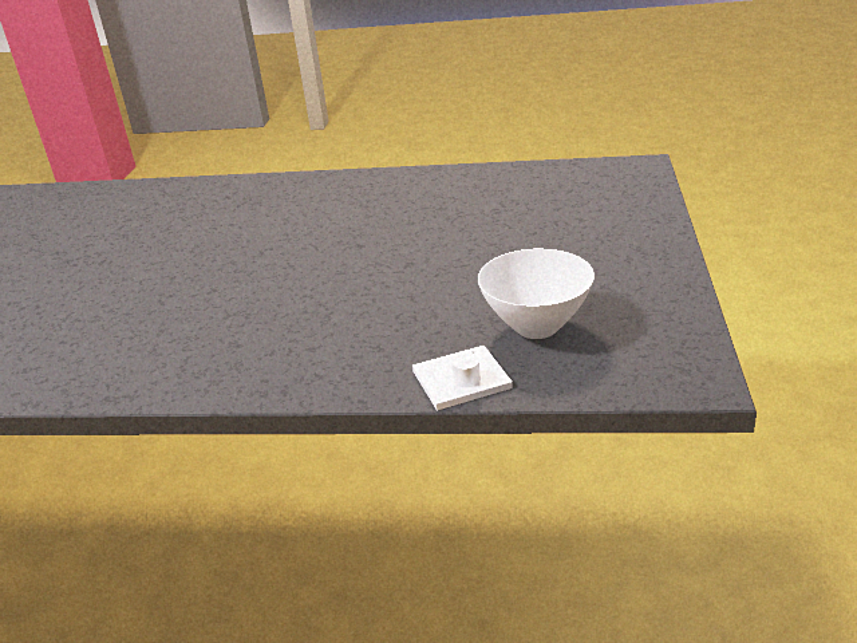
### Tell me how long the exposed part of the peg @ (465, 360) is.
About 25 millimeters

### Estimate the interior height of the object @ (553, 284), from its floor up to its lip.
About 69 millimeters

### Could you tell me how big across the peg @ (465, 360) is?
About 30 millimeters

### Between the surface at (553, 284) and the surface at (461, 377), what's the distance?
About 200 millimeters

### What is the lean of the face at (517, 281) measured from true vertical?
About 31 degrees

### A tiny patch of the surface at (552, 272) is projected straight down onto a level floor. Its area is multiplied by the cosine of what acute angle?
About 62 degrees

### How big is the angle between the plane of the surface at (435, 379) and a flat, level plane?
About 0 degrees

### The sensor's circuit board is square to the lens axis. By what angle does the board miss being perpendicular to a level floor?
About 32 degrees

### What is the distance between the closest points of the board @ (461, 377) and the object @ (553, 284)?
About 37 millimeters

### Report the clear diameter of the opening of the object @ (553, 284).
About 131 millimeters

